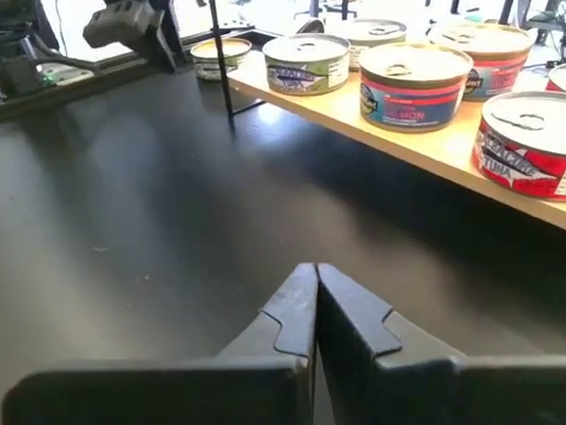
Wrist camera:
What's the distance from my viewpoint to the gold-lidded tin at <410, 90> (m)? 0.273m
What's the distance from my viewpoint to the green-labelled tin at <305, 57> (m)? 0.349m
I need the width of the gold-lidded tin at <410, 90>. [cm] 7.4cm
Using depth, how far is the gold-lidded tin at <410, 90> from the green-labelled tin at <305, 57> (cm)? 11.7cm
